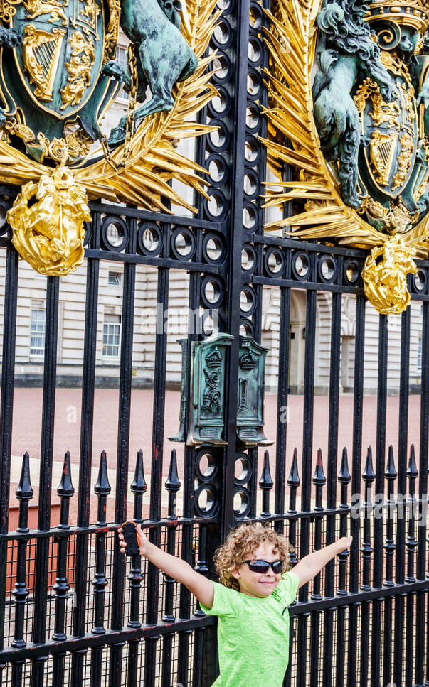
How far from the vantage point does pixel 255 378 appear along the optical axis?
4544mm

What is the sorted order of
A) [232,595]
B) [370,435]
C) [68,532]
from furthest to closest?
[370,435]
[68,532]
[232,595]

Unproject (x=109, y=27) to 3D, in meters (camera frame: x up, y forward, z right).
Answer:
(1.32, 3.85, -0.44)

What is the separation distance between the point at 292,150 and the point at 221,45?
25.7 inches

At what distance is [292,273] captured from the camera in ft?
16.0

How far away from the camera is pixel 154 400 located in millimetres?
4181

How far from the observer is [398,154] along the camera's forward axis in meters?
5.25

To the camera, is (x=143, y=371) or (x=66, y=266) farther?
(x=143, y=371)

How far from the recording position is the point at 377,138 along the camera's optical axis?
203 inches

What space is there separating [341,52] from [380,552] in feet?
9.17

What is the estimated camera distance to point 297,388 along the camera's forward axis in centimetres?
3039

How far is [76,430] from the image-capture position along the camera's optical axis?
50.0 ft

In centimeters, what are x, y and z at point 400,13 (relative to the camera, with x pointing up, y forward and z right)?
(185, 523, 104)

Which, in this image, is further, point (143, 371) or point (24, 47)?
point (143, 371)

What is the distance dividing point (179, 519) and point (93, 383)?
865 millimetres

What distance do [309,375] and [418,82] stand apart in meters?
1.97

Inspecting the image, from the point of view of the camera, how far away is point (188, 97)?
424 centimetres

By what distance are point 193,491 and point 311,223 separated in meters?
1.58

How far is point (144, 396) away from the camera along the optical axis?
946 inches

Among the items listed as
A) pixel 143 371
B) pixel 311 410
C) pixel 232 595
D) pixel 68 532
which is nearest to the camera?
pixel 232 595

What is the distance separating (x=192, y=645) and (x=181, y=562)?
1.47 metres

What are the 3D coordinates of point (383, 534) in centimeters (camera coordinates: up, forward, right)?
(-114, 550, 100)
